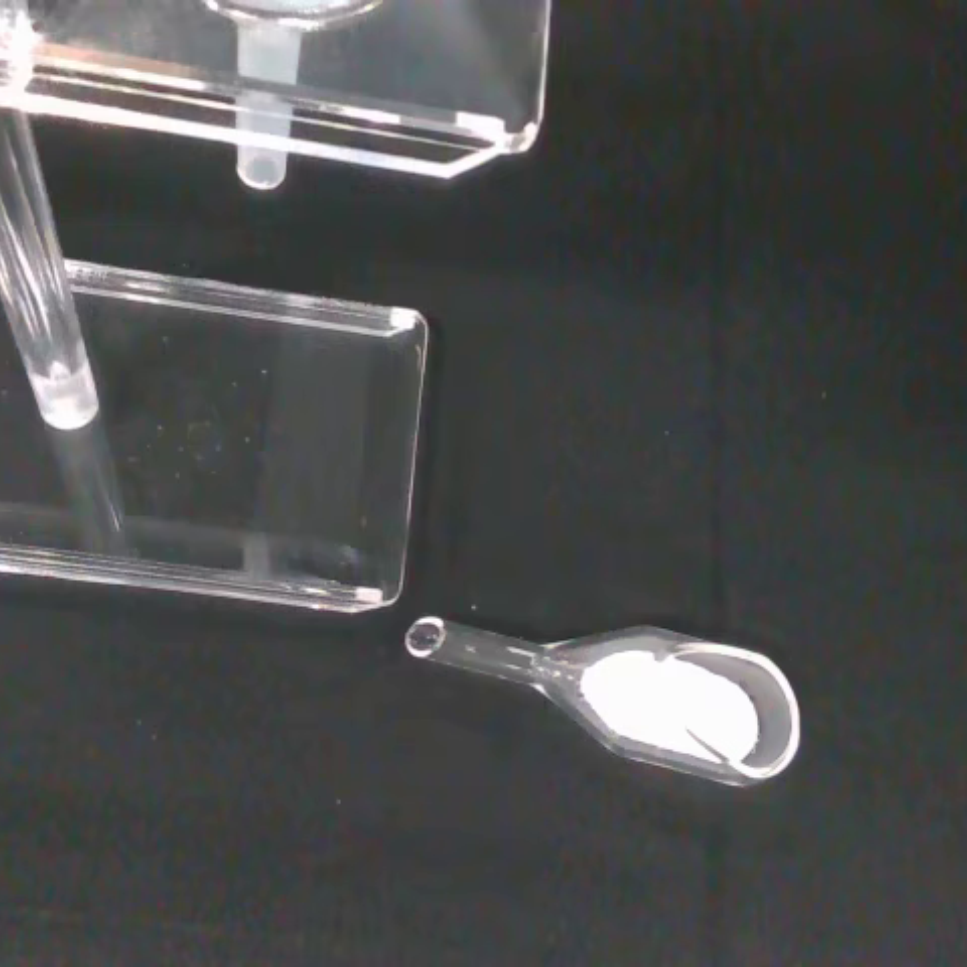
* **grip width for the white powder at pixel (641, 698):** 2.4 centimeters
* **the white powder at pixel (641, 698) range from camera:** 33.8 centimeters
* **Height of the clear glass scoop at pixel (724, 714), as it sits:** 1.6 centimeters
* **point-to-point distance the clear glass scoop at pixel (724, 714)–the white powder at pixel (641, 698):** 2.3 centimeters
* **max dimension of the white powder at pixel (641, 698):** 5.0 centimeters
